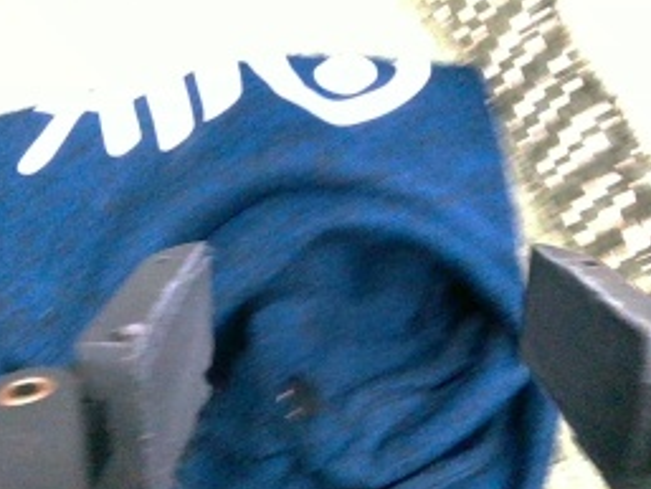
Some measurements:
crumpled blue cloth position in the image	(378, 259)
